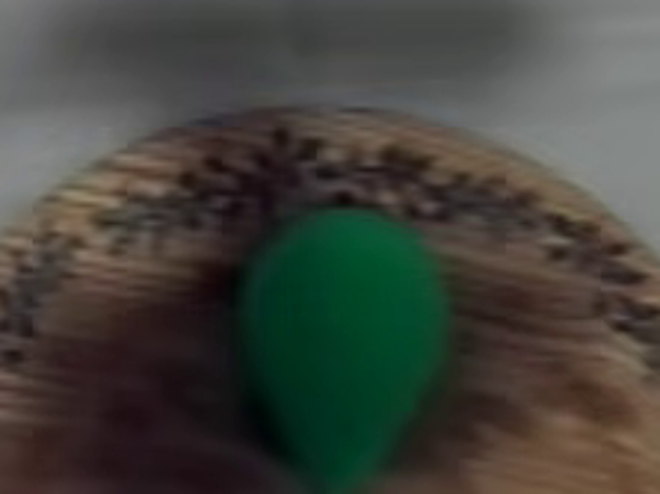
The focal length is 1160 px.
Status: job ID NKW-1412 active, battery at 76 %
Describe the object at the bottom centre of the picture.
It is a smooth green teardrop-shaped object, rounded at the top and tapering towards the bottom.

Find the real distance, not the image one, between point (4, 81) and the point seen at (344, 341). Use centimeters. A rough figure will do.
14 cm

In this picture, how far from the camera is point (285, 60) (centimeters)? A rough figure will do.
38 cm

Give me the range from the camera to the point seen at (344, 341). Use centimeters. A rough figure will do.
32 cm

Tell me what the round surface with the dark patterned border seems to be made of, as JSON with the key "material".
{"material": "wood"}

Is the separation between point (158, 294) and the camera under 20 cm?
No

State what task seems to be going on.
Unclear, possibly picking or placing a green object

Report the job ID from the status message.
NKW-1412

